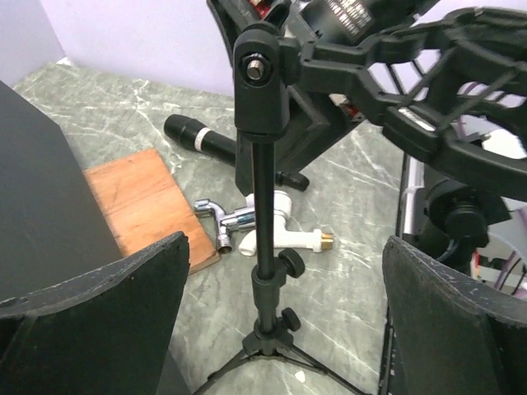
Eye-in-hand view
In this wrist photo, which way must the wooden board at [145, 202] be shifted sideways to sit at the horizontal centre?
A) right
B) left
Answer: A
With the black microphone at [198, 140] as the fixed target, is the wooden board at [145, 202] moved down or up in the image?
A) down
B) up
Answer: B
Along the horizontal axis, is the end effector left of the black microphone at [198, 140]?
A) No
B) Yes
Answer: A
